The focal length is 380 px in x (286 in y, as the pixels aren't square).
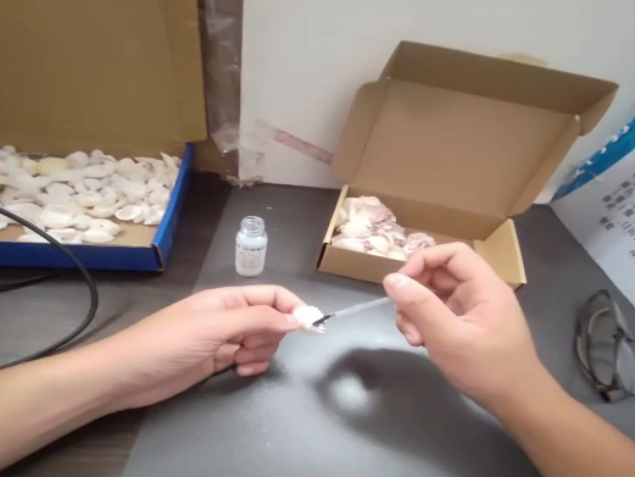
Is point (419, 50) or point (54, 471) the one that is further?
point (419, 50)

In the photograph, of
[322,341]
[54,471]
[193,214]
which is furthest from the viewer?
[193,214]

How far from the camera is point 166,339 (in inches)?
6.94

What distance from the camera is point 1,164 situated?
38.4cm

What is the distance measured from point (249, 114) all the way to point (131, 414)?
0.35 meters

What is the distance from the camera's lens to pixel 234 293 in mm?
227

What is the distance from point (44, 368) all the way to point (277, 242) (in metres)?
0.24

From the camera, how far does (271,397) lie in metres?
0.23

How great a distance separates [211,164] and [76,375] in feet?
1.17

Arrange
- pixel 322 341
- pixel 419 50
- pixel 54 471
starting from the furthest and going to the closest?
pixel 419 50, pixel 322 341, pixel 54 471

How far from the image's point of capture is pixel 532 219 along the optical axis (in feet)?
1.74

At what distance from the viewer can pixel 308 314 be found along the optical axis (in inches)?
8.98

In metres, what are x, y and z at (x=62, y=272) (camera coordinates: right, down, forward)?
(-0.200, 0.035, 0.294)

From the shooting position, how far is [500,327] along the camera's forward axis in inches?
7.59

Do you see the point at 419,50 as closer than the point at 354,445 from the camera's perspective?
No

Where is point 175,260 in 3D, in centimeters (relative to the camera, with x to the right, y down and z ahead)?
(-12.3, 2.6, 32.8)

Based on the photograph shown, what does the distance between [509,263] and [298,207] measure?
0.22 m

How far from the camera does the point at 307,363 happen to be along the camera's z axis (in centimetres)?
25.7

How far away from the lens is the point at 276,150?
42.5cm

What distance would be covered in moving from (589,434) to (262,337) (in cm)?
18.2

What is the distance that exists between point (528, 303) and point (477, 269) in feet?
0.85

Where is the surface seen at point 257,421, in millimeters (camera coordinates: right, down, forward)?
(-37, 149, 213)

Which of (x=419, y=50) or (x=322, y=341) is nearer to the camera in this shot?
(x=322, y=341)
